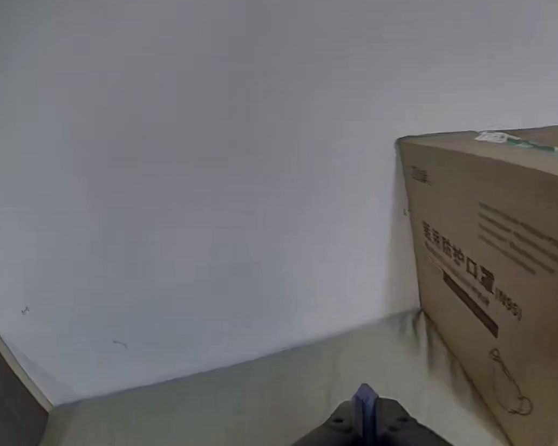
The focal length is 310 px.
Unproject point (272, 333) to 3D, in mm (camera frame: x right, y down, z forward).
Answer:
(-28, 312, 844)

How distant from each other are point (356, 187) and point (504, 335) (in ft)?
1.569

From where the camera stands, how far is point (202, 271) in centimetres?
78.9

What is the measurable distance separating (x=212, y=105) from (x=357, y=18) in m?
0.376

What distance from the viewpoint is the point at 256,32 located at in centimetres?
62.2

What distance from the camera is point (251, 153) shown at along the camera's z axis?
0.707m

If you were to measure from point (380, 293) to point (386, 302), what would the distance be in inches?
1.53

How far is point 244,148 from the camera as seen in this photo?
27.69 inches

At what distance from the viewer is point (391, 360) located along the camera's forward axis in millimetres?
657

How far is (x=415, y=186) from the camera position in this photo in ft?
2.128

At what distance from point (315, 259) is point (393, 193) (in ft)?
0.849

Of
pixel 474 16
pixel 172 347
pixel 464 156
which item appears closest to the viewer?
pixel 464 156

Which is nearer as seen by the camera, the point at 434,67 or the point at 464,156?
the point at 464,156

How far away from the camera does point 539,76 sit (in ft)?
1.955

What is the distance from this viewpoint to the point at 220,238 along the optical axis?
2.510 feet

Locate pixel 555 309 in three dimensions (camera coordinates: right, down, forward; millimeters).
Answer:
(312, 89, 238)

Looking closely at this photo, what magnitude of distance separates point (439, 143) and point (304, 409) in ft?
2.115

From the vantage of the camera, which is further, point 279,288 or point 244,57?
point 279,288

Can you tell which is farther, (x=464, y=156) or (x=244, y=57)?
(x=244, y=57)

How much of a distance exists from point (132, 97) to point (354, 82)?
51.3cm

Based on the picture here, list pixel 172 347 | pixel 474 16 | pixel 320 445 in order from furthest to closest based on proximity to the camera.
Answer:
pixel 172 347, pixel 474 16, pixel 320 445

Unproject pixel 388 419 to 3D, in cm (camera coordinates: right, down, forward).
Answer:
(3.1, 6.0, 7.5)

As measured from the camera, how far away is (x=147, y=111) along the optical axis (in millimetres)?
674
